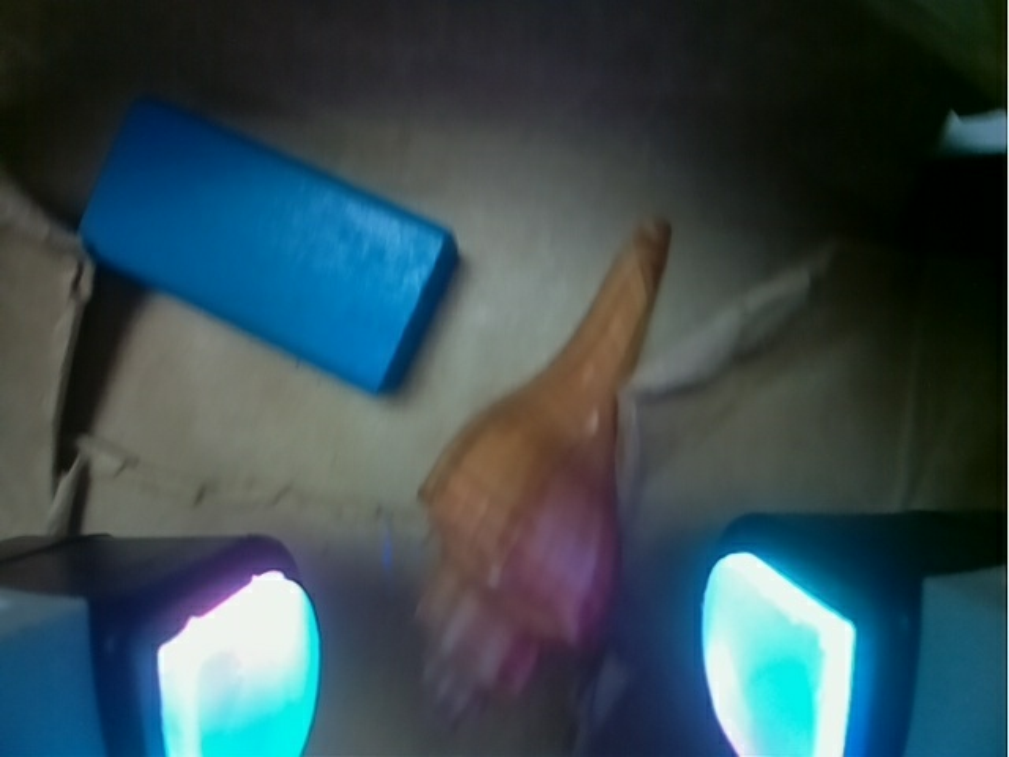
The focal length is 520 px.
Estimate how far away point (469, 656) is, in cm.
7.5
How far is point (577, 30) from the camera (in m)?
0.084
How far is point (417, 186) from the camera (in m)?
0.099
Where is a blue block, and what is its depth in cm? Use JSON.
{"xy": [226, 224], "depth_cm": 8.7}
